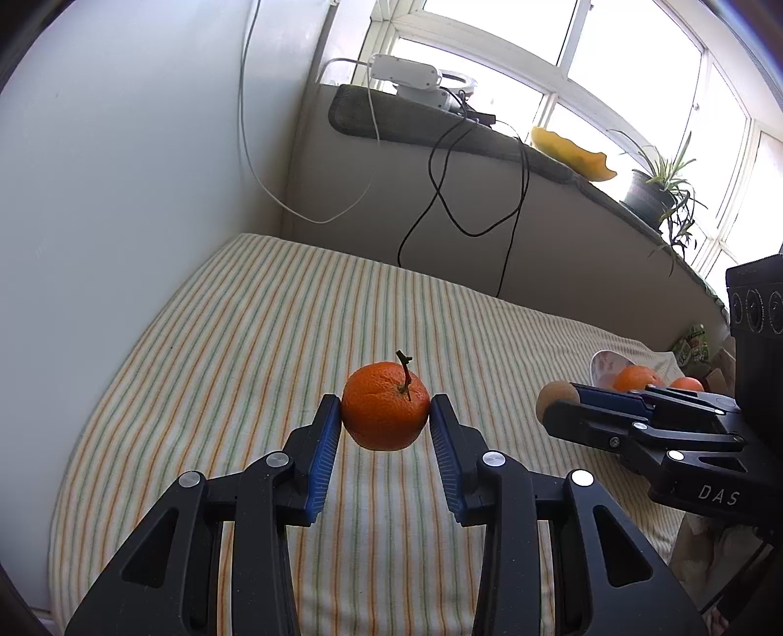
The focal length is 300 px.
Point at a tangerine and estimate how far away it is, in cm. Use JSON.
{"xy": [386, 412], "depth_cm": 10.7}
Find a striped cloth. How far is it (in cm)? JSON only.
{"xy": [244, 342], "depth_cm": 20.2}
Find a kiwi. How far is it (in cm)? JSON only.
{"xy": [554, 394], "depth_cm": 14.3}
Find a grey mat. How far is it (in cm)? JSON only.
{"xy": [440, 127], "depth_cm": 37.6}
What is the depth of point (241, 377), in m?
0.182
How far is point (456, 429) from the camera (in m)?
0.095
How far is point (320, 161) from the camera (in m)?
0.417
